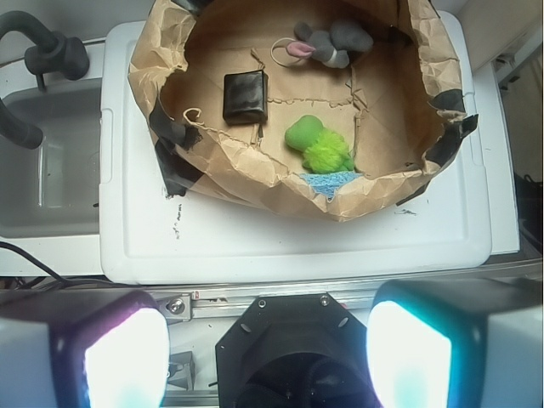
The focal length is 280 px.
Operator: Tell me how far into the scene the black box seen at (246, 94) sits, measured from the camera. Roughly is fine.
Robot: Roughly 11 inches from the viewpoint.
Operator: What's the distance to the spot at (331, 108) from the camera position? Roughly is fine.
Robot: Somewhere near 12 inches.
Operator: How far is the spot at (308, 176) from the black box seen at (246, 94)? Roughly is fine.
Robot: Best guess: 4 inches.
Operator: Tell me how far into the scene the spot at (258, 222) sits, measured from the camera. Roughly is fine.
Robot: About 11 inches.
Operator: the depth at the spot at (92, 132)? Roughly is fine.
Robot: That's 12 inches.
Operator: Let me know whether the spot at (70, 83) is farther from the camera than 8.4 inches. Yes or no?
Robot: yes
Operator: What's the depth to the spot at (308, 176)? Roughly is fine.
Robot: Its depth is about 11 inches.
Operator: How far is the spot at (65, 219) from where the picture was taken? Roughly is fine.
Robot: Approximately 12 inches.
